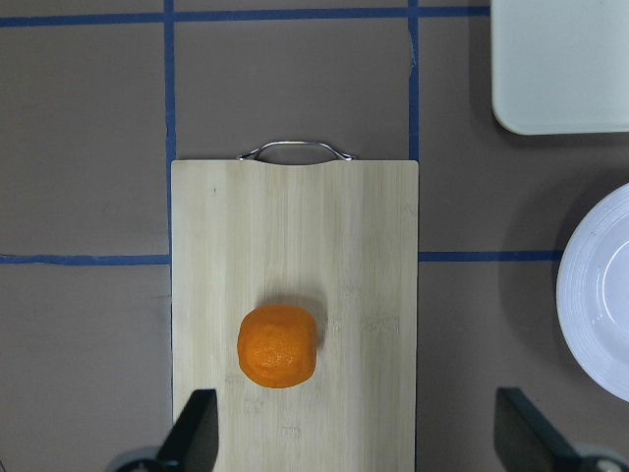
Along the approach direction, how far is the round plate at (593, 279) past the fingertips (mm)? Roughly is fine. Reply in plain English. The round plate at (593, 279) is 267 mm ahead.
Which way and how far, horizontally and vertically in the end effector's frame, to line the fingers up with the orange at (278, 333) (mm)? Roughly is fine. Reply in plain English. The gripper should go 45 mm left and 48 mm down.
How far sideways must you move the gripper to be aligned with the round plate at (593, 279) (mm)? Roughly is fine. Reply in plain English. 248 mm right, more or less.
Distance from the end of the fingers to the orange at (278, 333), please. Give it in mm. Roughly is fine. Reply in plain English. Close to 231 mm.
